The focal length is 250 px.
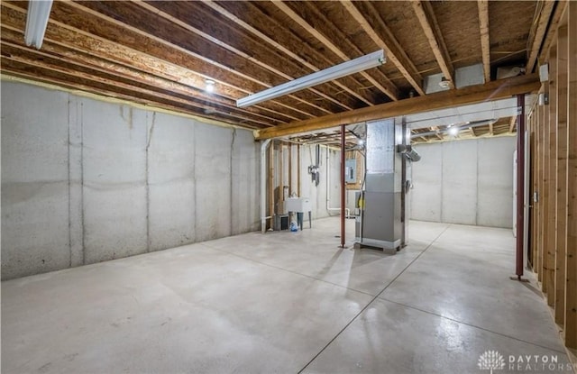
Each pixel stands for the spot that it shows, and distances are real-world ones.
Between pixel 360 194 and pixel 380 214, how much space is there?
1.73 ft

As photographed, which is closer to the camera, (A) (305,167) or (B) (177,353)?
(B) (177,353)

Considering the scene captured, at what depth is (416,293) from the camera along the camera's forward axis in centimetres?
267

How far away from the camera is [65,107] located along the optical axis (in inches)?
138

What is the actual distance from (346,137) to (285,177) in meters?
2.14

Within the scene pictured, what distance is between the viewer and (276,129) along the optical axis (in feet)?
18.7

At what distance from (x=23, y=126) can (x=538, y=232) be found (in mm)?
6541

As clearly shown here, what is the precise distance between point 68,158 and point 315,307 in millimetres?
3941

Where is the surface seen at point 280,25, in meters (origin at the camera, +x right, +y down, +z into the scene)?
(-0.07, -1.51, 2.31)

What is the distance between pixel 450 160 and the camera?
7.25m

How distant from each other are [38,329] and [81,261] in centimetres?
191

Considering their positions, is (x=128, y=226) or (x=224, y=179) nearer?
(x=128, y=226)

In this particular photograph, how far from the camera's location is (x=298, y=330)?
6.49 feet

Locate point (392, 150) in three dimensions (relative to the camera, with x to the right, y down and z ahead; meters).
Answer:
(1.79, -0.64, 4.23)

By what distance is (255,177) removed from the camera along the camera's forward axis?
20.3 feet

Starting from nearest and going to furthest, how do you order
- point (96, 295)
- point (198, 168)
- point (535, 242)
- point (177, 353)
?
point (177, 353) → point (96, 295) → point (535, 242) → point (198, 168)

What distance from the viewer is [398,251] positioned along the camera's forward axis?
430 cm

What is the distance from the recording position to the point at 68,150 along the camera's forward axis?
139 inches

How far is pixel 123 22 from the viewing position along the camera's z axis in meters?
2.06

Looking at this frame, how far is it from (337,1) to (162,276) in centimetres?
356

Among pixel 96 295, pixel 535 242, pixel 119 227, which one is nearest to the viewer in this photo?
pixel 96 295

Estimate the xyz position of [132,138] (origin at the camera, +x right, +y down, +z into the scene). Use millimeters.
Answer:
(-2630, -819, 4133)

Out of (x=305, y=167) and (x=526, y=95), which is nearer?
(x=526, y=95)
